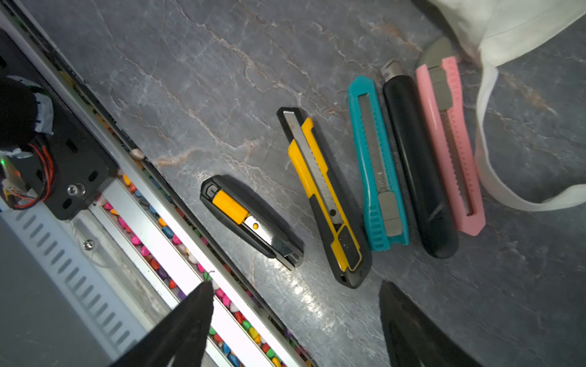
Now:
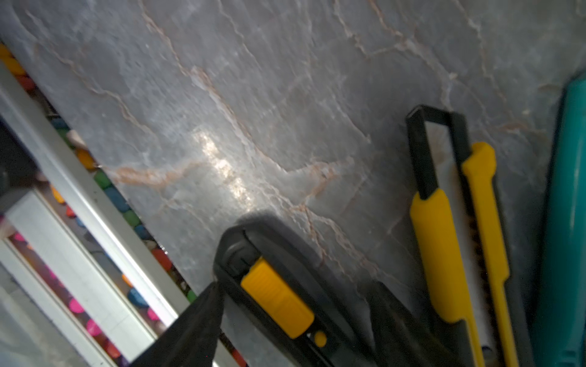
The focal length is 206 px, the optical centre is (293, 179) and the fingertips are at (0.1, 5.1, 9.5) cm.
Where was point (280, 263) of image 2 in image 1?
[229, 190]
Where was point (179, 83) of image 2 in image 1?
[183, 116]
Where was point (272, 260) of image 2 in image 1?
[226, 189]
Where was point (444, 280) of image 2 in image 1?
[303, 178]
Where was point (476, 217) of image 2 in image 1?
[310, 147]
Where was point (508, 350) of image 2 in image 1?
[338, 206]
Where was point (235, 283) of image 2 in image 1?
[210, 203]
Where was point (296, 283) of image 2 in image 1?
[238, 198]
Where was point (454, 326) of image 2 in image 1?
[311, 198]
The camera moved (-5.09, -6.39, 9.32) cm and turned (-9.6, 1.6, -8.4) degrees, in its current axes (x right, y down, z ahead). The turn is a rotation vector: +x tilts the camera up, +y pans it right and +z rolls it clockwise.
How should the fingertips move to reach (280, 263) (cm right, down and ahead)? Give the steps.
Match in image 1: (229, 190)
Lens distortion: small
Without the rotation = (229, 190) rotated by (9.6, -1.6, 8.4) degrees = (224, 145)
Disparity in y = 145 − 263 = -118 px
Pixels from centre = 145 − 179 = -34 px
Depth = (focal length × move down − pixels from centre × move ahead) ÷ disparity = (206 × (-6.39) − (-34) × 9.32) ÷ (-118) = (-1316.34 − (-316.88)) ÷ (-118) = -999.46 ÷ (-118) = 8.5 cm
Right of the camera ≈ -0.5 cm
Down from the camera ≈ 3.3 cm
Offset = (right, down, depth) − fingertips = (-0.5, 3.3, 8.5) − (0.1, 5.1, 9.5) = (-0.6, -1.8, -1.0) cm
Would the fingertips close on that exact spot? no
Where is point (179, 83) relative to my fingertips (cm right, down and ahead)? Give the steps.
Match in image 1: (183, 116)
Lens distortion: small, but non-square pixels can throw off triangulation
Estimated depth ≈ 8.7 cm
Right of the camera ≈ -4.8 cm
Down from the camera ≈ -3.8 cm
Offset = (right, down, depth) − fingertips = (-4.8, -3.8, 8.7) − (0.1, 5.1, 9.5) = (-4.9, -8.9, -0.8) cm
Would the fingertips close on that exact spot? no
